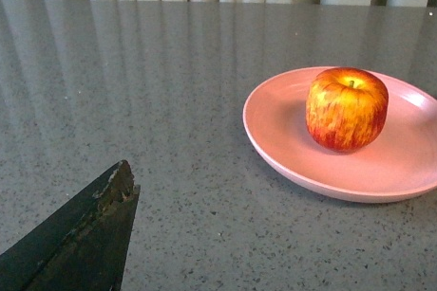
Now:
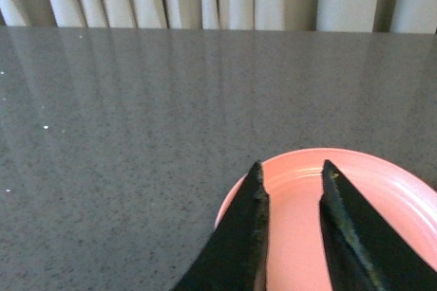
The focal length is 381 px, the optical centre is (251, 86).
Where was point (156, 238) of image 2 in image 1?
[192, 125]
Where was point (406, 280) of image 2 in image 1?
on the gripper
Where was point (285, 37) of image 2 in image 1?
[293, 8]
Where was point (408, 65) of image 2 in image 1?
[402, 28]
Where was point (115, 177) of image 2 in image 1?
[154, 92]
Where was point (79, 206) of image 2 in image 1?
[126, 108]
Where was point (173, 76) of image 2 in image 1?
[196, 34]
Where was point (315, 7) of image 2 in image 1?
out of view
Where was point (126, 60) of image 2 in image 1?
[153, 24]
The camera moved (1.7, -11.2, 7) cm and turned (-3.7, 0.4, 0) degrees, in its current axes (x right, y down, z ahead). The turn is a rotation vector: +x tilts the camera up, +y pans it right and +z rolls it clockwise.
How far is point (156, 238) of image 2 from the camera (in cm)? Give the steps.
Match in image 1: (192, 125)
Lens distortion: small
Without the rotation = (192, 125) rotated by (3.7, -0.4, 0) degrees = (190, 100)
Shift in y = 100 − 238 = -138 px
Pixels from centre = 100 − 86 = 14 px
Depth = (focal length × move down − pixels from centre × move ahead) / shift = (381 × (-11.2) − 14 × 7) / (-138) = (-4267.2 − 98) / (-138) = -4365.2 / (-138) = 31.6 cm
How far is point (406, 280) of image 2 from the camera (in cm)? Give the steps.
Match in image 1: it moves with the camera, so can't triangulate
Estimated depth ≈ 6.1 cm
